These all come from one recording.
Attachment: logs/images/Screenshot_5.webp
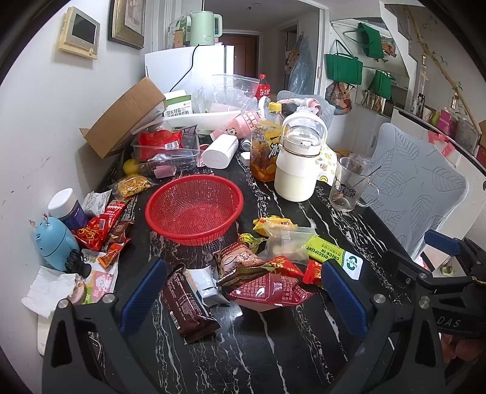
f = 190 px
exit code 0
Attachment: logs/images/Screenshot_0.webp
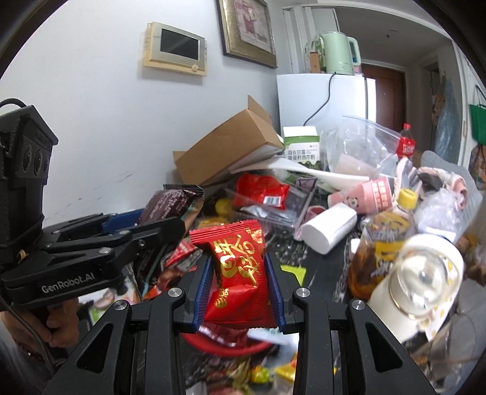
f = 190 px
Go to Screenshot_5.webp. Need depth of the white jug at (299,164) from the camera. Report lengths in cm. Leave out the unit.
35.2

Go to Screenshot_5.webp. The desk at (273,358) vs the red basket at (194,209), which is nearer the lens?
desk

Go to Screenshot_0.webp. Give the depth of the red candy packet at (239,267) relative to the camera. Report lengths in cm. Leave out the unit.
9.9

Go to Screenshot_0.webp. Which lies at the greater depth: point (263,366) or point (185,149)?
point (185,149)

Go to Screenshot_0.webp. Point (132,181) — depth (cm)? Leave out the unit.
41.4

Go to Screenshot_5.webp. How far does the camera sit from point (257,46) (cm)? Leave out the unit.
274.5

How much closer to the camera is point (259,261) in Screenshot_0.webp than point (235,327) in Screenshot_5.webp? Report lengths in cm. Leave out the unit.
10.8

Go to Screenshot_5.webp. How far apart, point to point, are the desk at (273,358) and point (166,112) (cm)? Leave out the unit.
79.9

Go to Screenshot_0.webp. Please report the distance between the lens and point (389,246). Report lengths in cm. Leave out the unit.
18.6

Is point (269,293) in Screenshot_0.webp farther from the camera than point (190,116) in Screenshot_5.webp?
No.

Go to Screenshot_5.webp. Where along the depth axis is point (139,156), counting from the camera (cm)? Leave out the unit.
46.4

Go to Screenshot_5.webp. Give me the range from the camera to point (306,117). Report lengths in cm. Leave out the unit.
31.3

